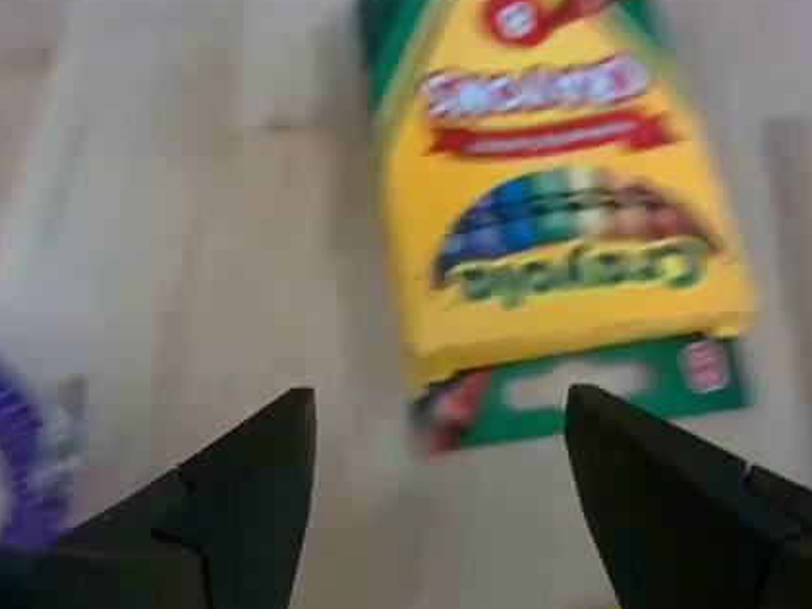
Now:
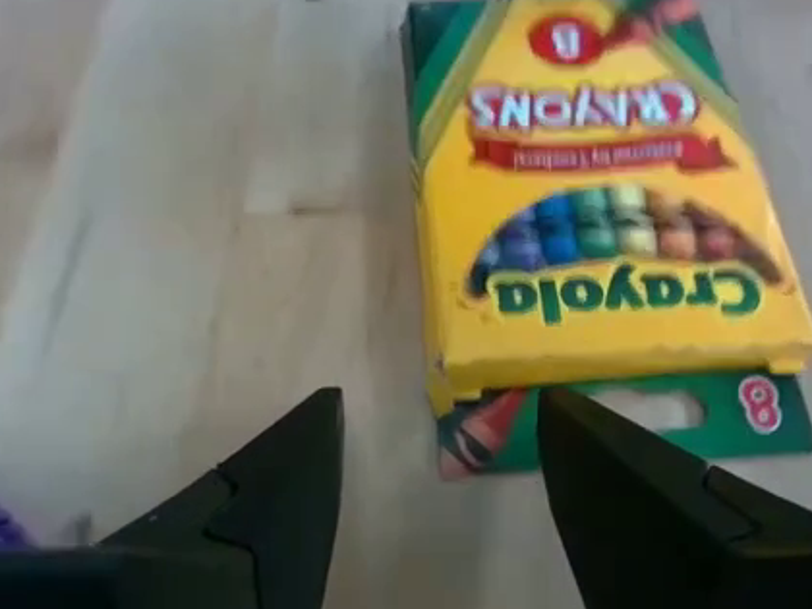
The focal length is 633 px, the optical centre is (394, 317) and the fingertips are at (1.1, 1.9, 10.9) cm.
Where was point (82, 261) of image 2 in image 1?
[77, 168]
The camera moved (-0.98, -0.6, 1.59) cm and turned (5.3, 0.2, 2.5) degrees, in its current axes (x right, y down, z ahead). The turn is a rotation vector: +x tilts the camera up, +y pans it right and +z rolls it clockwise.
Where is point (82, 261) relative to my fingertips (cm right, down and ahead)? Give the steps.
Match in image 1: (77, 168)
Lens distortion: small
Corrected for the turn = (77, 168) rotated by (-5.3, -0.2, -2.5) degrees = (75, 242)
Shift in y = 242 - 261 = -19 px
Pixels from centre = 242 - 317 = -75 px
Depth = (focal length × move down - pixels from centre × move ahead) / shift = (633 × (-0.6) - (-75) × 1.59) / (-19) = (-379.8 - (-119.25)) / (-19) = -260.55 / (-19) = 13.7 cm
Right of the camera = (x - centre x) × depth / focal length = (82 - 394) × 13.7 / 633 = -6.8 cm
Down from the camera = (y - centre y) × depth / focal length = (261 - 317) × 13.7 / 633 = -1.2 cm
Offset = (right, down, depth) - fingertips = (-6.8, -1.2, 13.7) - (1.1, 1.9, 10.9) = (-7.9, -3.1, 2.8) cm
Between the fingers? no
